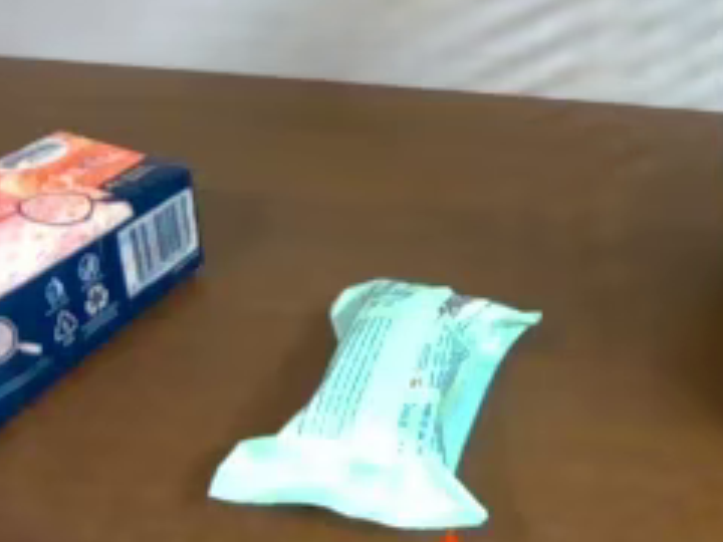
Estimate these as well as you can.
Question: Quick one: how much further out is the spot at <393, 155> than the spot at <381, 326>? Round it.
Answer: 20 cm

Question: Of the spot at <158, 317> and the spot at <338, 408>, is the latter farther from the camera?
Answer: nope

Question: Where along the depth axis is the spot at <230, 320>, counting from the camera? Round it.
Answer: 41 cm

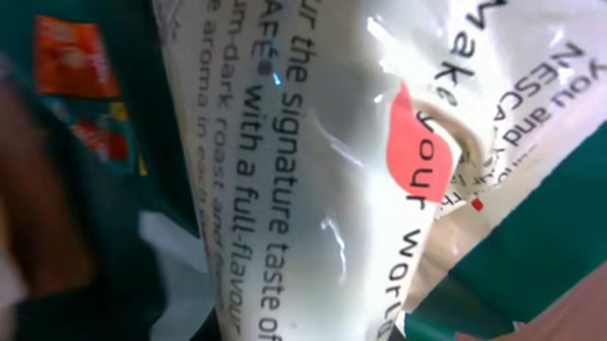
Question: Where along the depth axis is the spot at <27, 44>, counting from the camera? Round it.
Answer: 15 cm

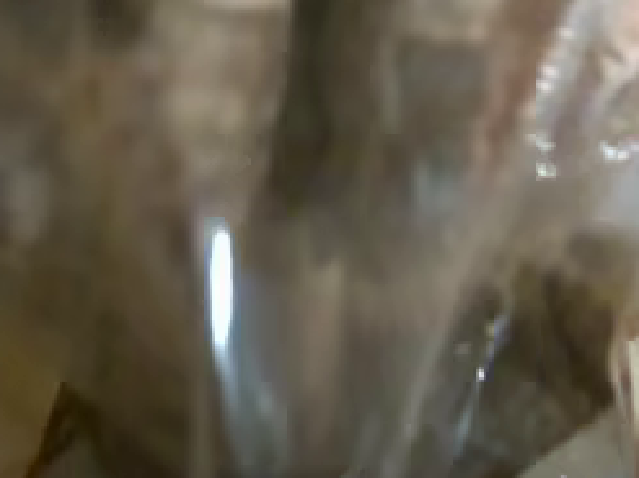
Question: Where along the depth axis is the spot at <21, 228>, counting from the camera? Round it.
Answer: 9 cm

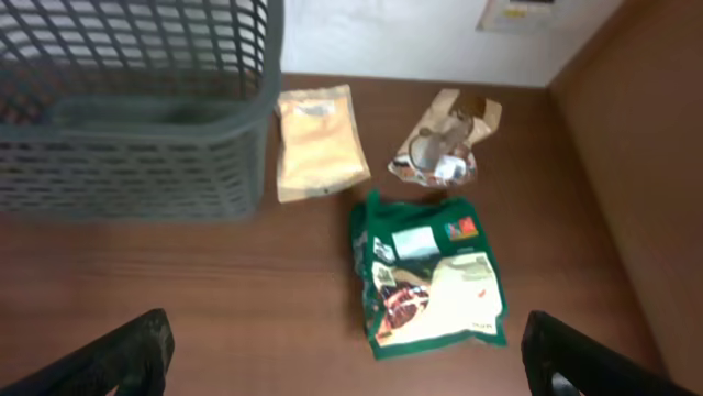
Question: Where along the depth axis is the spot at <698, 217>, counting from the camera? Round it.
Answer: 50 cm

